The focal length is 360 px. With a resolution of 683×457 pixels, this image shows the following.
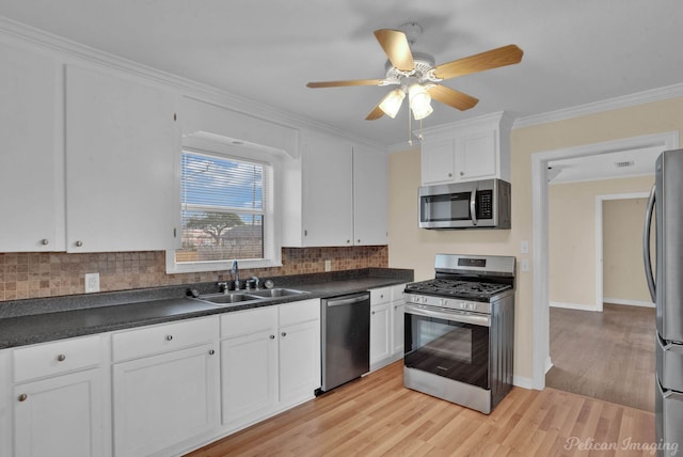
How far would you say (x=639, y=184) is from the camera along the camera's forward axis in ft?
20.6

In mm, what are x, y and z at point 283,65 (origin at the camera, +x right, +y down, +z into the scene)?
(-369, -1031, 2301)

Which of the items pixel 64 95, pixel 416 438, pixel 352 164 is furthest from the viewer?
pixel 352 164

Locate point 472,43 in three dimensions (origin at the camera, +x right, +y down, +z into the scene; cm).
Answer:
(73, -103, 203)

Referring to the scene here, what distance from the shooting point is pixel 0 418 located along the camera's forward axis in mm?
1612

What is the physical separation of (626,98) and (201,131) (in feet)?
10.7

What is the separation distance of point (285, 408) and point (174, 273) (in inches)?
52.5

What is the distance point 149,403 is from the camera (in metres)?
2.06

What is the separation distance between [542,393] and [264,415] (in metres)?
2.37

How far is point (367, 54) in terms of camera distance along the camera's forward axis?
215 centimetres

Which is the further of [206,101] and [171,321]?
[206,101]

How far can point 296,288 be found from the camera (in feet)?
10.8

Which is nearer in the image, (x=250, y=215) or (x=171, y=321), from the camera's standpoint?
(x=171, y=321)

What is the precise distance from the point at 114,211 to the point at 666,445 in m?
3.11

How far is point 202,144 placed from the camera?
2939mm

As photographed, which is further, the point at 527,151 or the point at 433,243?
the point at 433,243

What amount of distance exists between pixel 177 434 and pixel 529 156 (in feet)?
11.5

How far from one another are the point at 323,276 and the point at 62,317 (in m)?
2.32

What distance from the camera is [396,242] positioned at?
4359mm

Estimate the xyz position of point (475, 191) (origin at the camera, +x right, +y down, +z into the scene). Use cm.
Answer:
(123, -34, 332)

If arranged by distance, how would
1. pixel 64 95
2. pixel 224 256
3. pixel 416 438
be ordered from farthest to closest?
pixel 224 256, pixel 416 438, pixel 64 95

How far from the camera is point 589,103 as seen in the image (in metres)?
2.97

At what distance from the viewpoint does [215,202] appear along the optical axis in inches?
122
